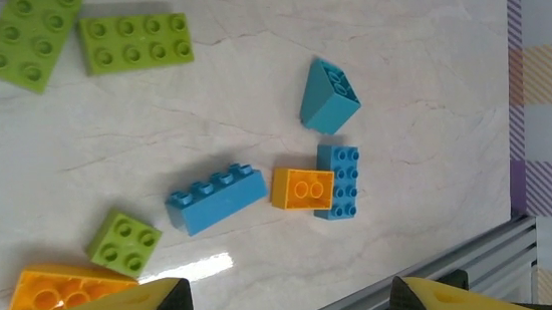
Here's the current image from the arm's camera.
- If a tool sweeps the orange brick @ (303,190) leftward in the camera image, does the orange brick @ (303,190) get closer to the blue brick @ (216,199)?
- Yes
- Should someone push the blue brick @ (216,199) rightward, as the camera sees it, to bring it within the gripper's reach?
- Yes
